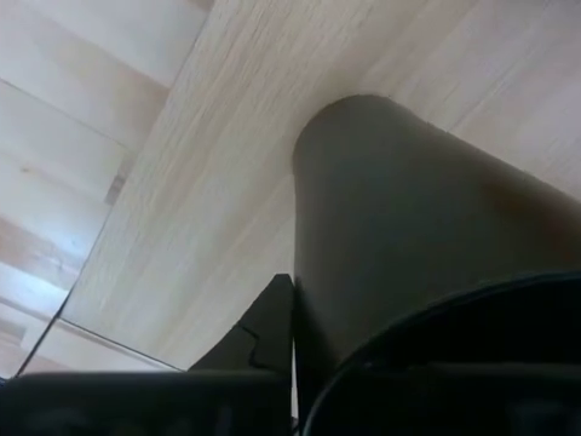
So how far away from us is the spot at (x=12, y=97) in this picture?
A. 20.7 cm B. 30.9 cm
A.
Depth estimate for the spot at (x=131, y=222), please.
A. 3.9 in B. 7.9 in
B.
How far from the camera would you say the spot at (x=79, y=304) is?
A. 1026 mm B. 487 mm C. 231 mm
C.
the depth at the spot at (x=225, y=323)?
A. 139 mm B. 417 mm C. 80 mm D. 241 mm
D.
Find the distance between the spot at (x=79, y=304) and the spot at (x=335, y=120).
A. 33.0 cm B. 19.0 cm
B.
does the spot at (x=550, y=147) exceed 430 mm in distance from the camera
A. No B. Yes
A.
